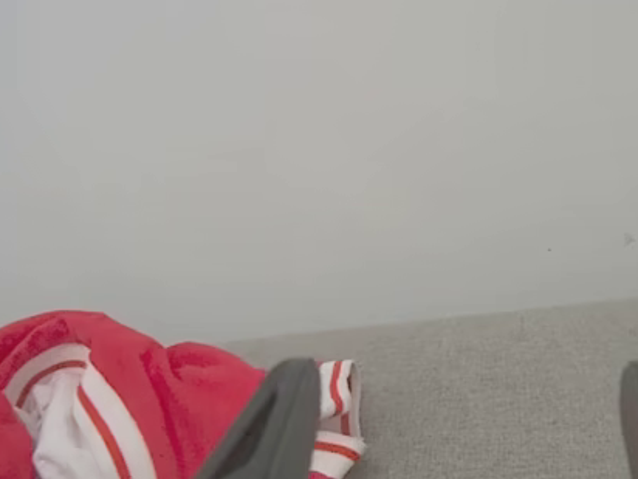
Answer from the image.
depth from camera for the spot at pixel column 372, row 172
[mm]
634 millimetres

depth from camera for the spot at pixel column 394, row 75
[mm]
605 millimetres

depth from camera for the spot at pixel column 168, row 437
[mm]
289 millimetres

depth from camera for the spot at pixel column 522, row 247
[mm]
628 millimetres

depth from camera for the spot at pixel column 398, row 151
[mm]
623 millimetres

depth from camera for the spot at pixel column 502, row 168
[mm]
610 millimetres

